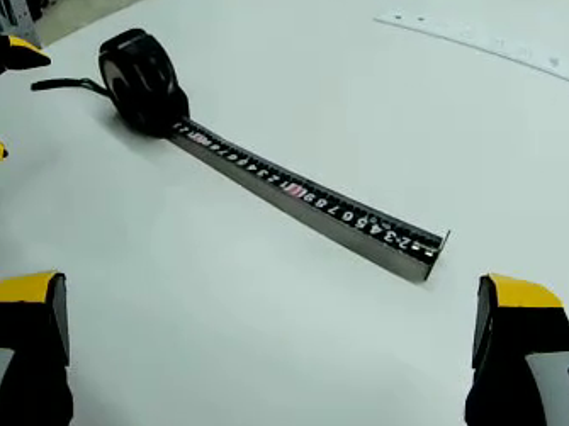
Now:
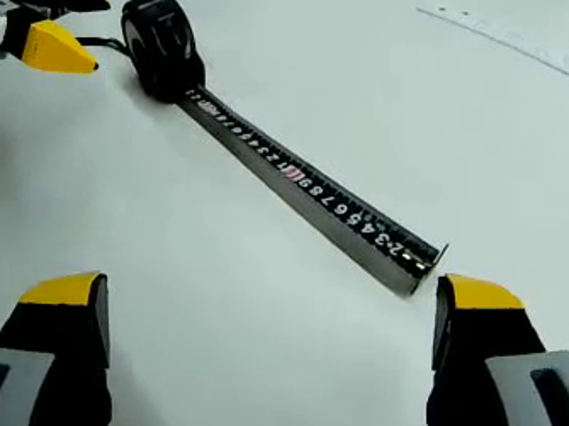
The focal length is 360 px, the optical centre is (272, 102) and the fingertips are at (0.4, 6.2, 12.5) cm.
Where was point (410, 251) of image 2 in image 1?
[418, 243]
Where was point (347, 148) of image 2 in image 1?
[338, 159]
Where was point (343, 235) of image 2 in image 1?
[353, 237]
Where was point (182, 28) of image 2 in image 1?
[165, 64]
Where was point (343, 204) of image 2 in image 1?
[349, 211]
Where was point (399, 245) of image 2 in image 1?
[407, 239]
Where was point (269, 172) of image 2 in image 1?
[271, 191]
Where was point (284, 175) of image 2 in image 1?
[287, 193]
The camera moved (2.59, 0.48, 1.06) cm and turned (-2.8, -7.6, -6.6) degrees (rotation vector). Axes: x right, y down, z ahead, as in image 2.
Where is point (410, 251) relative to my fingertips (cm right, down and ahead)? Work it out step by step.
In image 1: (418, 243)
Lens distortion: large, but it mostly cancels out here
With the camera's turn undone = (418, 243) rotated by (2.8, 7.6, 6.6) degrees = (456, 250)
Disparity in x = 456 - 410 = 46 px
Pixels from centre = 456 - 272 = 184 px
Depth = (focal length · move right - pixels from centre · move ahead) / disparity = (360 · 2.59 - 184 · 1.06) / 46 = (932.4 - 195.04) / 46 = 737.36 / 46 = 16.0 cm
Right of the camera ≈ 6.9 cm
Down from the camera ≈ 7.5 cm
From the fingertips = (right, down, depth) - fingertips = (6.9, 7.5, 16.0) - (0.4, 6.2, 12.5) = (6.5, 1.3, 3.5) cm
Between the fingers? no
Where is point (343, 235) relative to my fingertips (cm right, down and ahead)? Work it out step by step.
In image 1: (353, 237)
Lens distortion: small
With the camera's turn undone = (353, 237) rotated by (2.8, 7.6, 6.6) degrees = (387, 233)
Disparity in x = 387 - 343 = 44 px
Pixels from centre = 387 - 272 = 115 px
Depth = (focal length · move right - pixels from centre · move ahead) / disparity = (360 · 2.59 - 115 · 1.06) / 44 = (932.4 - 121.9) / 44 = 810.5 / 44 = 18.4 cm
Right of the camera ≈ 3.9 cm
Down from the camera ≈ 7.2 cm
From the fingertips = (right, down, depth) - fingertips = (3.9, 7.2, 18.4) - (0.4, 6.2, 12.5) = (3.5, 1.0, 5.9) cm
Between the fingers? no
